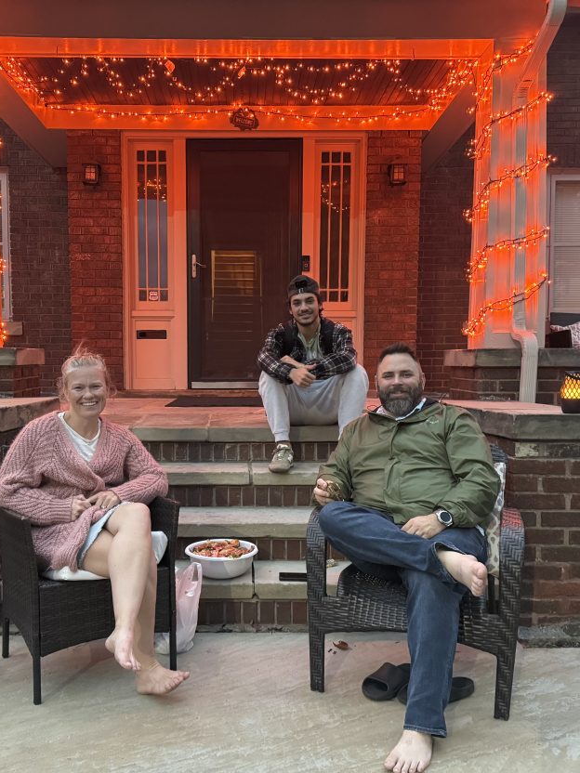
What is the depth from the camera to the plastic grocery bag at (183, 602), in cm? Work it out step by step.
Opposite edges: (193, 561), (174, 651)
Actual span parallel to the image plane ~ 36.3 cm
Apparent span = sqrt((193 - 174)**2 + (651 - 561)**2) = 92 px
Focal length ~ 710 px
Depth = focal length * actual span / apparent span = 710 * 36.3 / 92 = 280.1 cm
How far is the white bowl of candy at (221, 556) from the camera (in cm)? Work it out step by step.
Opposite edges: (184, 553), (257, 553)
Actual span parallel to the image plane ~ 31.5 cm
Apparent span = 257 - 184 = 73 px
Depth = focal length * actual span / apparent span = 710 * 31.5 / 73 = 306.4 cm
